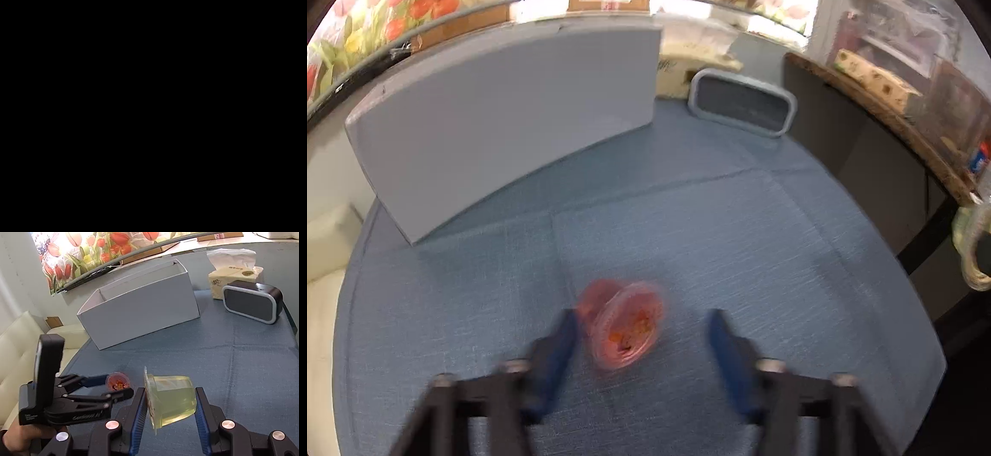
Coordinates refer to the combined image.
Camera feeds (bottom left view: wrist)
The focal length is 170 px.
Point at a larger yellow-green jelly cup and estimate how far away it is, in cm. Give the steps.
Pixel: (171, 398)
Edge pixels: (147, 400), (195, 392)
Apparent size = √((195 − 147)² + (400 − 392)²) = 49 px
Actual size ≈ 3.3 cm
Depth = focal length × actual size / apparent size = 170 × 3.3 / 49 = 11.4 cm
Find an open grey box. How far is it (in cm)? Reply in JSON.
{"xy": [141, 304], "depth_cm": 37.5}
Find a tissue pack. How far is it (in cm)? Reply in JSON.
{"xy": [235, 274], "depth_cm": 36.6}
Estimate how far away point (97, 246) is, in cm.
58.9
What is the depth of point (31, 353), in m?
1.020
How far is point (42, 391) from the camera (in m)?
0.149
